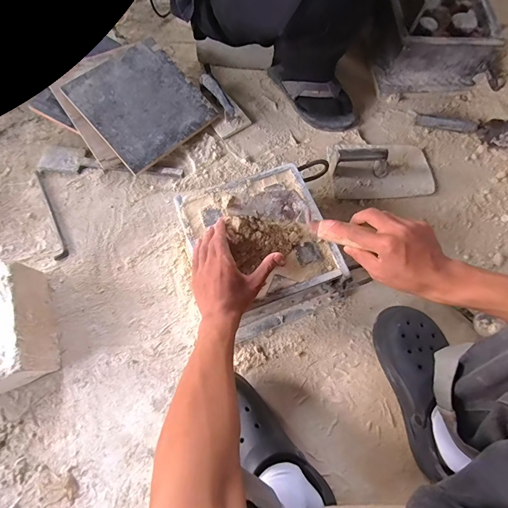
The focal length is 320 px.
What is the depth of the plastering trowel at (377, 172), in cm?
68.5
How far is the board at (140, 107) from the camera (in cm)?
71.4
